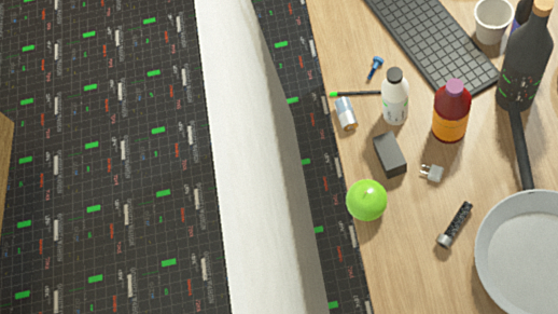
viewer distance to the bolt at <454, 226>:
110.2 cm
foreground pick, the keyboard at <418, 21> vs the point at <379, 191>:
The point at <379, 191>
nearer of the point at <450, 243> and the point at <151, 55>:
The point at <450, 243>
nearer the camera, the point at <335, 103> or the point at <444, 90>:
The point at <444, 90>
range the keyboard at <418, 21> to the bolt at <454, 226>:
45.2 cm
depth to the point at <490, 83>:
120.9 cm
